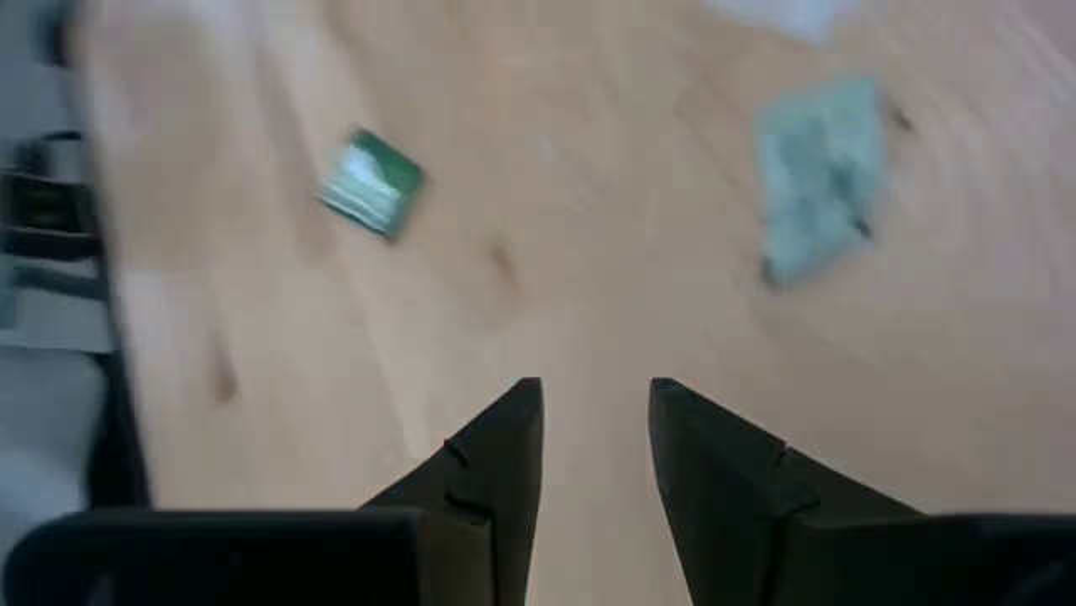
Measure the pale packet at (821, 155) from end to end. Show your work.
Actual size ≈ 5.1 cm
Endpoints: (818, 88), (826, 266)
Apparent size = √((826 − 818)² + (266 − 88)²) = 178 px
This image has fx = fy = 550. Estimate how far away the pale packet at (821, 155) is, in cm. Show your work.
Distance = focal length × actual size / apparent size = 550 × 5.1 / 178 = 15.8 cm
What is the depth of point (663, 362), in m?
0.17
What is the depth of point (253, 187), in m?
0.28
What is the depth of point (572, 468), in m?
0.18
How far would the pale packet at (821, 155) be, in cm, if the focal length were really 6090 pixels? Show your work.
Distance = focal length × actual size / apparent size = 6090 × 5.1 / 178 = 174.5 cm
